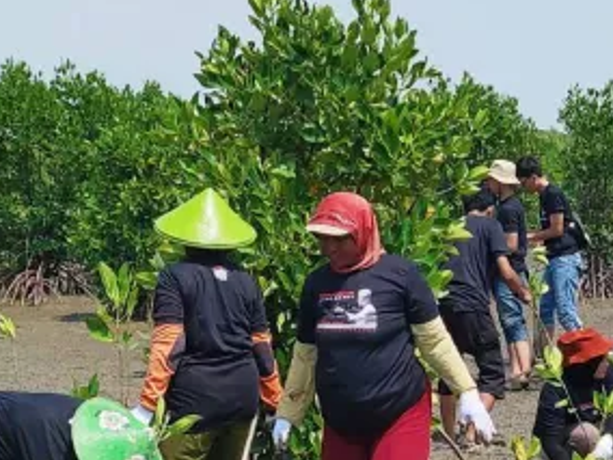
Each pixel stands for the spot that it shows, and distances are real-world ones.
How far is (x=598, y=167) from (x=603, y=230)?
94 cm

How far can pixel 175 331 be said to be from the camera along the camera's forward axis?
17.3 ft

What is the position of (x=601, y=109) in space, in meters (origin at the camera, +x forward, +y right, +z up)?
(18.70, 4.18, 1.72)

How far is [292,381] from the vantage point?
5442 mm

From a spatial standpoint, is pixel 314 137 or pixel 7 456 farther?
pixel 314 137

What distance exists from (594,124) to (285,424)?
14.1 m

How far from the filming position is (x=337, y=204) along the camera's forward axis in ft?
16.7

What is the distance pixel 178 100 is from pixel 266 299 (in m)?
1.13

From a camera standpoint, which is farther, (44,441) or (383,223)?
(383,223)

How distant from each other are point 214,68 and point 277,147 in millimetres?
513

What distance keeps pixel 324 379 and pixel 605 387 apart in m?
2.28

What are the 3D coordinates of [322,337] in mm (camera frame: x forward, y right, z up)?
(5158, 64, -426)

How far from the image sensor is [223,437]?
5550mm

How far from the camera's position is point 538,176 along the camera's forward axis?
989 cm

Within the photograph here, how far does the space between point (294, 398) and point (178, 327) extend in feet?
1.93

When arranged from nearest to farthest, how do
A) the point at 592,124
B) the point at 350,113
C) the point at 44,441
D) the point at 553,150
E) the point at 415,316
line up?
1. the point at 44,441
2. the point at 415,316
3. the point at 350,113
4. the point at 592,124
5. the point at 553,150

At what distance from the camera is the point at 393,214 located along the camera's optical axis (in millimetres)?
6258

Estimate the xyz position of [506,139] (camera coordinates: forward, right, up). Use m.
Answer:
(19.40, 2.95, 1.34)

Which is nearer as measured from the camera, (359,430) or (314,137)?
(359,430)

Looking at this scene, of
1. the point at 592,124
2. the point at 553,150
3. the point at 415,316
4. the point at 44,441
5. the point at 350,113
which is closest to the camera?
the point at 44,441

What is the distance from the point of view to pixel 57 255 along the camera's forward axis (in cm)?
1816

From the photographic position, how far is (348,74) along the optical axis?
623cm

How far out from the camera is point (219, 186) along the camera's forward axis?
6.15m
